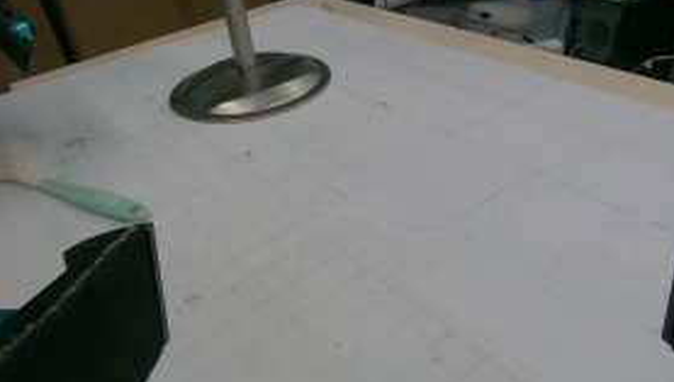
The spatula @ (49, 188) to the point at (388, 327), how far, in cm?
Roughly 28.1 cm.
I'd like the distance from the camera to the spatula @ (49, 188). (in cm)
About 38.4 cm.
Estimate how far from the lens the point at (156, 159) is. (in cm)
40.3 cm, roughly.
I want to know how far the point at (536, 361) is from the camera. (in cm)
About 20.7 cm.
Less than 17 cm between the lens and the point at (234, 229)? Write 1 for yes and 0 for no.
0
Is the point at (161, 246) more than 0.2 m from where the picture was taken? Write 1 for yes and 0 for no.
1
